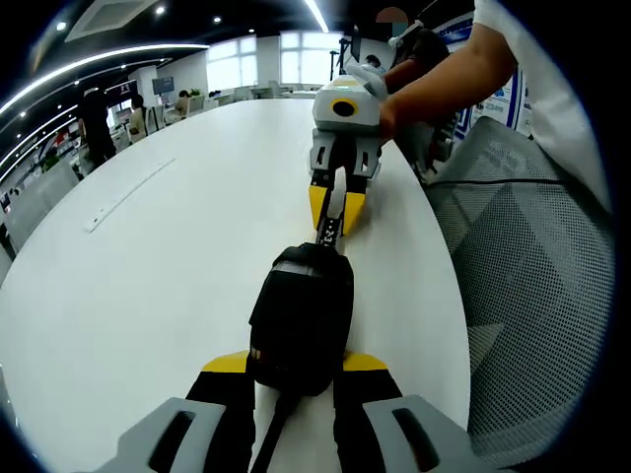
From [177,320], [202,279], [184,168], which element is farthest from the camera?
[184,168]

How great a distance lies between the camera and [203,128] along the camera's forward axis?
0.66 metres

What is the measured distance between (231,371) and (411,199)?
34.0 cm

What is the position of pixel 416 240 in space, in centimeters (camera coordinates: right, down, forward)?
(14.3, -1.1, 23.9)

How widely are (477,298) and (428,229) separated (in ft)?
0.39

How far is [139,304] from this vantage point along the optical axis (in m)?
0.16

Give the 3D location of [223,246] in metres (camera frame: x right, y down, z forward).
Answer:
(-0.090, -0.003, 0.222)

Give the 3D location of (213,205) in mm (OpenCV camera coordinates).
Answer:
(-130, -63, 278)

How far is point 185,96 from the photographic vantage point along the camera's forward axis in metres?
2.81

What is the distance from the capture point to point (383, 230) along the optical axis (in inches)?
9.84

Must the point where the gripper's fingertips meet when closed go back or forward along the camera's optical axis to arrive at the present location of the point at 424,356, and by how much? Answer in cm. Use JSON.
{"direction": "forward", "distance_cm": 2.5}

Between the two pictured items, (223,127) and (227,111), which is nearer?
(223,127)

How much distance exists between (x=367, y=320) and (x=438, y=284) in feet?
0.32

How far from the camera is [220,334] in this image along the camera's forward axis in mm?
154

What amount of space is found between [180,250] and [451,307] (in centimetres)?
30.5

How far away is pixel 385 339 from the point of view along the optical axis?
154 mm

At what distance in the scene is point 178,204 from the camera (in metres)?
0.28

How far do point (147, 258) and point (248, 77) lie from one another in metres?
6.09

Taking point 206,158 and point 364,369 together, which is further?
point 206,158

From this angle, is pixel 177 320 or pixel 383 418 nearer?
pixel 383 418

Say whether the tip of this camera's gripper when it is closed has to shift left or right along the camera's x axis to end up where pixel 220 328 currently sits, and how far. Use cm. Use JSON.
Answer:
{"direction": "left", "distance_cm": 7.4}

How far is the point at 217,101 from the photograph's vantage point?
3627mm

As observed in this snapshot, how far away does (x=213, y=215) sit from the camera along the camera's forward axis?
0.858ft

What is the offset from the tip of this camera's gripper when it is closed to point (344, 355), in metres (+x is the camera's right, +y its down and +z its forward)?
(0.017, -0.005, -0.021)

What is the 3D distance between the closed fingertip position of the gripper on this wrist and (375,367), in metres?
0.04

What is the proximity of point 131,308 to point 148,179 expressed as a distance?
34.2 cm

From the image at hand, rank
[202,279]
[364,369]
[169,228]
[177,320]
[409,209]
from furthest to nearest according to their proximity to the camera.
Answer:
[409,209], [169,228], [202,279], [177,320], [364,369]
